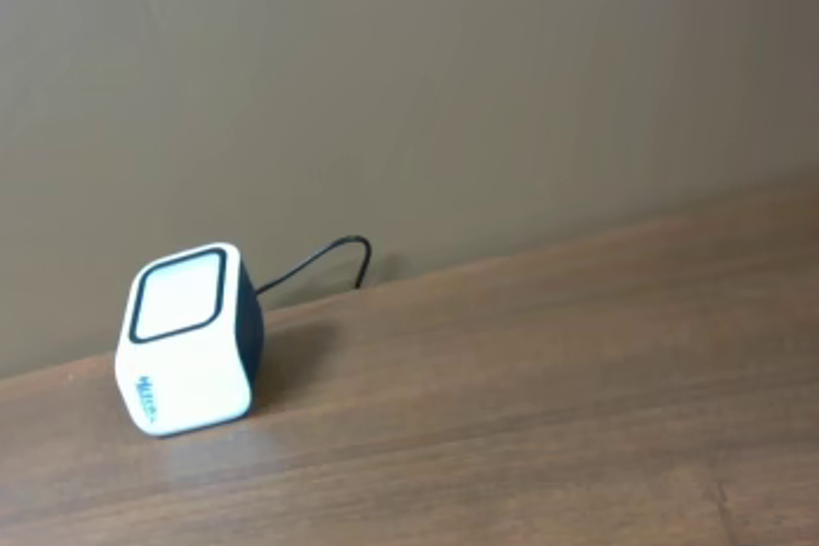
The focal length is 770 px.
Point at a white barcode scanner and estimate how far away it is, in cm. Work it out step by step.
Location: (196, 330)
Endpoints: (116, 358), (262, 321)
Apparent size = √((262 − 116)² + (358 − 321)²) = 151 px
Real size ≈ 10.4 cm
Distance from the camera = focal length × real size ÷ apparent size = 770 × 10.4 ÷ 151 = 53.0 cm
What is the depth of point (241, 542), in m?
0.40
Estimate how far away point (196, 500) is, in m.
0.45
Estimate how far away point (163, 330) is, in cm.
52.1
